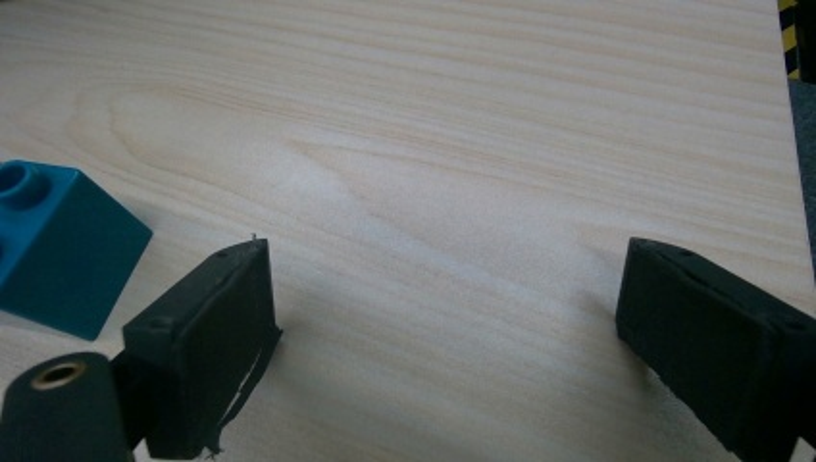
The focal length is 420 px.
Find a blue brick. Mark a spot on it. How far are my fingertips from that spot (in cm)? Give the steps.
Where the fingertips would meet: at (440, 255), depth: about 11.2 cm
Blue brick: at (58, 239), depth: about 8.8 cm
Forward = object depth - fingertip depth = 8.8 - 11.2 = -2.4 cm
Right of the fingertips: about -8.3 cm
Down from the fingertips: about -0.5 cm
Straight-line distance = sqrt(forward^2 + right^2 + down^2) = sqrt((-2.4)^2 + (-8.3)^2 + (-0.5)^2) = 8.7 cm
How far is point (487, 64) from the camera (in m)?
0.146
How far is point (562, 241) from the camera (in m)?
0.112
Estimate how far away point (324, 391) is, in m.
0.095
